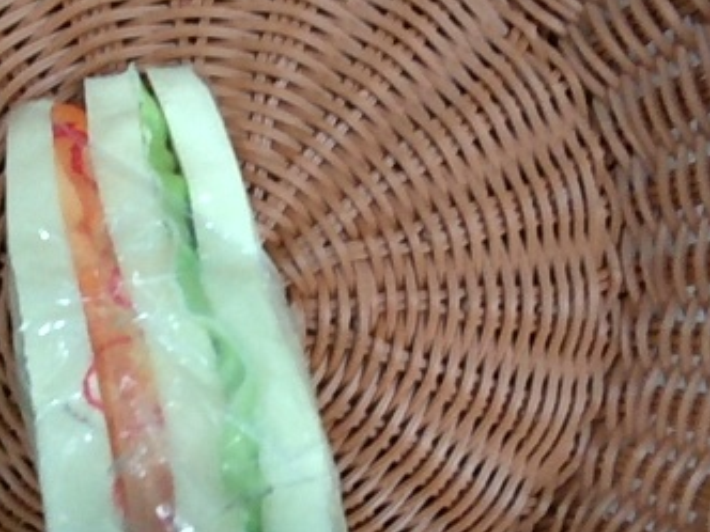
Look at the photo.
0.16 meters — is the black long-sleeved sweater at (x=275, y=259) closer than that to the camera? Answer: can't see any black long-sleeved sweater
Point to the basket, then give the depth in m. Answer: (x=584, y=216), 0.22 meters
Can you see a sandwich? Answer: yes
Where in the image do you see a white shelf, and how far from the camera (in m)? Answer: not visible
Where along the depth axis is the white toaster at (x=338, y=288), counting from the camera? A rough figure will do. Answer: not in view
